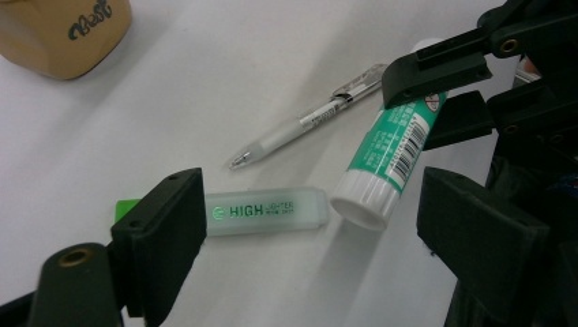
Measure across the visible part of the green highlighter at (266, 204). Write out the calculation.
Physical size ≈ 2.4 cm
Edge pixels: (265, 189), (268, 231)
Apparent size = √((268 − 265)² + (231 − 189)²) = 42 px
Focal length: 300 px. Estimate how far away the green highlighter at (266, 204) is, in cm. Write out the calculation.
Depth = focal length × physical size ÷ apparent size = 300 × 2.4 ÷ 42 = 17.1 cm
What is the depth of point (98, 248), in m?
0.065
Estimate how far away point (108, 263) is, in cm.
6.0
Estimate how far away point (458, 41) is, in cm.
11.9
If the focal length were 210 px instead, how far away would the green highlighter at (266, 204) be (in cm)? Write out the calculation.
Depth = focal length × physical size ÷ apparent size = 210 × 2.4 ÷ 42 = 12.0 cm
